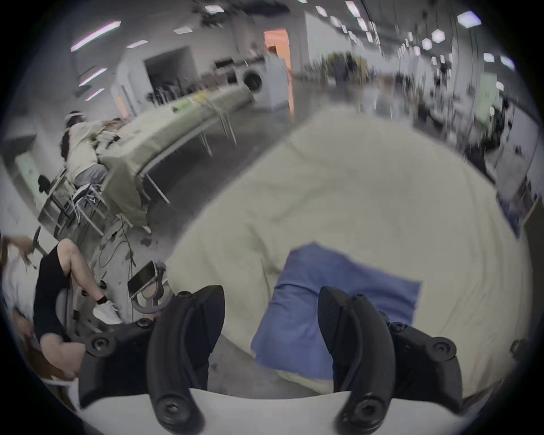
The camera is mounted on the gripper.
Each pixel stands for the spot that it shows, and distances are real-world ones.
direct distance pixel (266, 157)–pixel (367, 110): 321.1 centimetres
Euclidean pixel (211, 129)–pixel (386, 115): 309.8 centimetres
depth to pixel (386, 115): 212.7 centimetres
